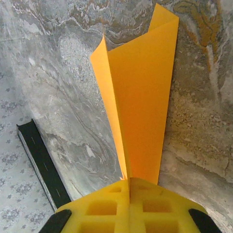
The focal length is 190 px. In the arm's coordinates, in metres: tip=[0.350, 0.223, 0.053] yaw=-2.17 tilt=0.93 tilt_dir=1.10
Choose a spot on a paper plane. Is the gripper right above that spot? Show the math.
Paper plane: pixel (141, 97)
Going straight down, the gripper lands at: (178, 156)
Error right in the picture ≈ -0.020 m
Error up in the picture ≈ 0.035 m
Picture right, in the arm's axes = (cos(yaw), sin(yaw)) = (cos(-2.17), sin(-2.17)) = (-0.564, -0.826)
Picture up, in the arm's axes = (-sin(yaw), cos(yaw)) = (0.826, -0.564)
Move = error right · picture right + error up · picture up = -0.020 · (-0.564, -0.826) + 0.035 · (0.826, -0.564) = (0.040, -0.003) m
New position = tip + move = (0.350, 0.223) + (0.040, -0.003) = (0.390, 0.220) m
Distance to move = √(0.040² + (-0.003)²) = 0.040 m
Lined up (within 0.02 m)? 0.040 ≥ 0.02, so no
